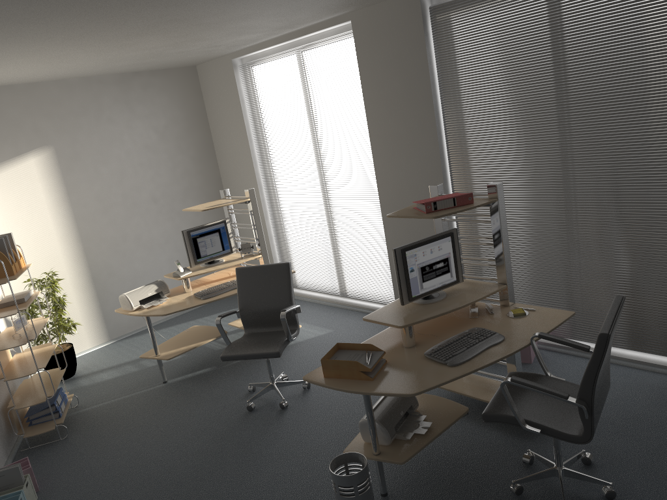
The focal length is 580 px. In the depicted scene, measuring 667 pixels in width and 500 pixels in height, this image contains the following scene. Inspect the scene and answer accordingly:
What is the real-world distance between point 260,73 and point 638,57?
4.03 meters

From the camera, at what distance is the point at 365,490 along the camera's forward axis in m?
3.24

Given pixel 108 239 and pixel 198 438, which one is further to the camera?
pixel 108 239

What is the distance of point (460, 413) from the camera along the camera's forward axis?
3553 mm

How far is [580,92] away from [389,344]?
222 centimetres

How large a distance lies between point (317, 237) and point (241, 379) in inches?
80.5

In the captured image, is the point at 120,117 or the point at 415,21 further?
the point at 120,117

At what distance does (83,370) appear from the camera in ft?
20.0

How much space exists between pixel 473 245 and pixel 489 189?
1.43m

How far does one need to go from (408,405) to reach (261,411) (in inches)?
58.2

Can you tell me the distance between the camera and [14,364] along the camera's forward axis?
4775 millimetres

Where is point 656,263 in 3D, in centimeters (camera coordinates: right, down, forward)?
(223, 9, 400)

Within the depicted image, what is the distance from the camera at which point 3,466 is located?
4396 millimetres

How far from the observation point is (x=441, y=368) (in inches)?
126

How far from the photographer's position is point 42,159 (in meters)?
6.17

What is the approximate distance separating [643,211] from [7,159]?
5.87m

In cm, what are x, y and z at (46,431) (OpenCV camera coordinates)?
(-229, 145, 460)

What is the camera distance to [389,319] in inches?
141

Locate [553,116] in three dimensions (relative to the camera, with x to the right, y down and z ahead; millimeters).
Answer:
(1608, -979, 4225)

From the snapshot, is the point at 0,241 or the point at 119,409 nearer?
the point at 0,241

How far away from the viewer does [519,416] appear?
290 centimetres

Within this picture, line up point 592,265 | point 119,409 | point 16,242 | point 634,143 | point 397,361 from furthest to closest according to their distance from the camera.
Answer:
1. point 16,242
2. point 119,409
3. point 592,265
4. point 634,143
5. point 397,361

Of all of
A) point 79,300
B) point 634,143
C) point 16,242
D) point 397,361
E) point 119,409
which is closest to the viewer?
point 397,361
